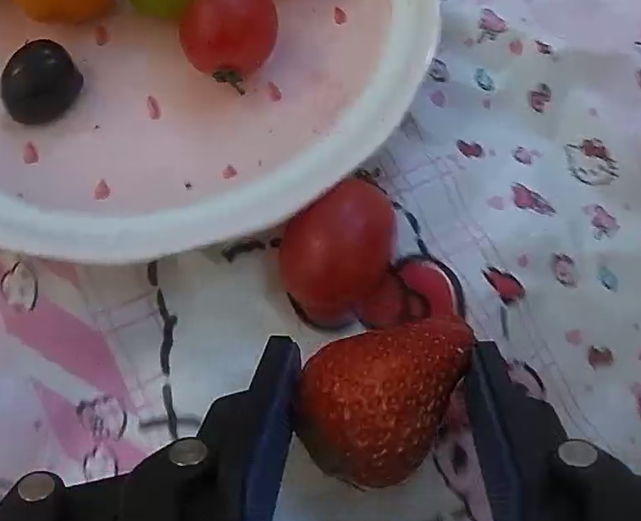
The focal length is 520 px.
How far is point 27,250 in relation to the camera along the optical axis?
0.370ft

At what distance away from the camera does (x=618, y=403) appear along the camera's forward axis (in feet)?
0.464

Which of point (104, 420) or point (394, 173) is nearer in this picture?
point (104, 420)

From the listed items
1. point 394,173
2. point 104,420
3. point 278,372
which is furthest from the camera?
point 394,173

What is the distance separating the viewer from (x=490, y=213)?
158 millimetres

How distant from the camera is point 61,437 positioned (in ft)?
0.415

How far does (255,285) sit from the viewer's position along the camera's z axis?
0.144 meters

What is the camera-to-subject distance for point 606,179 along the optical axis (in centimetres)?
16.4

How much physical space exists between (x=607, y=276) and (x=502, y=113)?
0.222ft

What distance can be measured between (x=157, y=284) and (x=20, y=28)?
10.8 cm

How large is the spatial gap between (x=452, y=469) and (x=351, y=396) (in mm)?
53

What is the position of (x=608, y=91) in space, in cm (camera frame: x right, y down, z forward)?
(10.7, -6.3, 16.6)

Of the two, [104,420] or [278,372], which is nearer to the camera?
[278,372]

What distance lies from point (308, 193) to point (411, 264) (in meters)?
0.038

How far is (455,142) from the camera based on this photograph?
166 mm

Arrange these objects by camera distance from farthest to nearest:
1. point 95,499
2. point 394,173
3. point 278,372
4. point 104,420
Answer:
point 394,173, point 104,420, point 278,372, point 95,499

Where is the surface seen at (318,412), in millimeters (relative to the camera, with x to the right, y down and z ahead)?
(-1, 31, 104)

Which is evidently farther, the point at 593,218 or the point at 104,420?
the point at 593,218

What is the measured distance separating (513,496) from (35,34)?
0.192 metres

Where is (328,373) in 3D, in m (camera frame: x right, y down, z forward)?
(0.001, 0.023, 0.107)

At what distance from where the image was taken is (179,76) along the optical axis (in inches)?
6.28

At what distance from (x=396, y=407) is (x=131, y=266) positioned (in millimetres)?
80

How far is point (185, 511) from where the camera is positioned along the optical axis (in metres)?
0.071
